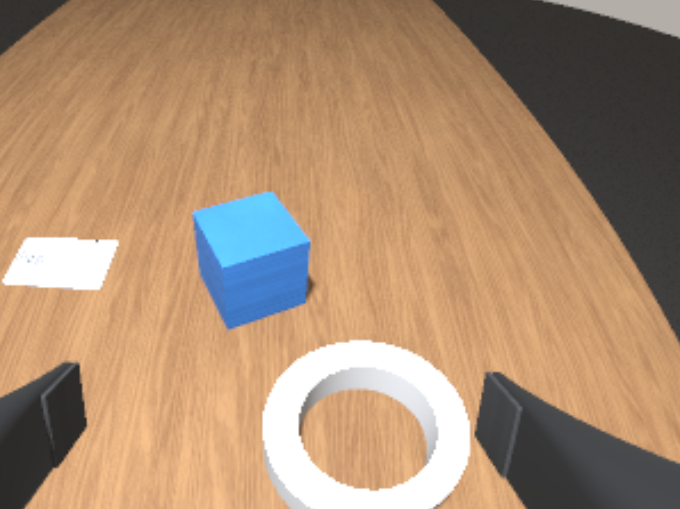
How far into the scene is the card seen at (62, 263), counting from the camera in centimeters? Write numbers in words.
Thirty-six centimetres.

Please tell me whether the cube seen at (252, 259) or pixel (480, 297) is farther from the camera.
Pixel (480, 297).

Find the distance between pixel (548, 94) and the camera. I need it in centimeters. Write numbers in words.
Two hundred forty-six centimetres.

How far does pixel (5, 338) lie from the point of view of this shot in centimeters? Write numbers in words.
Thirty centimetres.

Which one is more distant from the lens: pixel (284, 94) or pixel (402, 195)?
Pixel (284, 94).

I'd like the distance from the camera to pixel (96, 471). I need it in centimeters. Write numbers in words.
Twenty-four centimetres.

